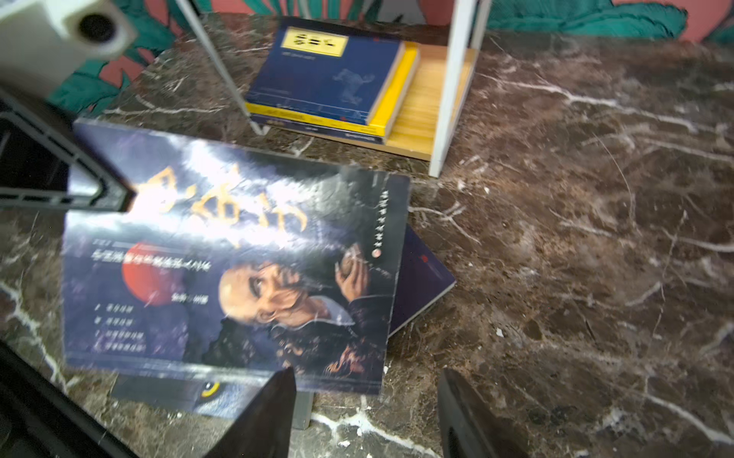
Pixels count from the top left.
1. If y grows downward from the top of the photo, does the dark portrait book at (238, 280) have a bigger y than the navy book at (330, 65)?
yes
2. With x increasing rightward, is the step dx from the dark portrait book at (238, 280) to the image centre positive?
yes
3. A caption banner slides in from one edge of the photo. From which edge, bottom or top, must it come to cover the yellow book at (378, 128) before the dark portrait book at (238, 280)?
top
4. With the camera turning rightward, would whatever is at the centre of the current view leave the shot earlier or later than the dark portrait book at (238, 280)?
later
